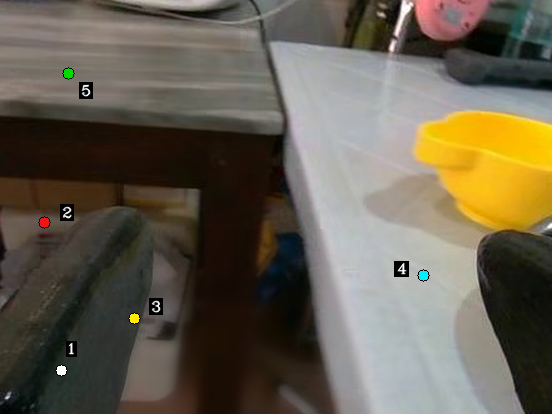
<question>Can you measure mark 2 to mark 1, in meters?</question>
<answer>Roughly 1.015 m</answer>
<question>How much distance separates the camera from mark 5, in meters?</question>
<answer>Roughly 0.504 m</answer>
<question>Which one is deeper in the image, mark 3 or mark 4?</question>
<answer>Mark 4</answer>
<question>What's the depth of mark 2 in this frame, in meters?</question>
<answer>Roughly 0.987 m</answer>
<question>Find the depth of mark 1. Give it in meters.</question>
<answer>Roughly 0.062 m</answer>
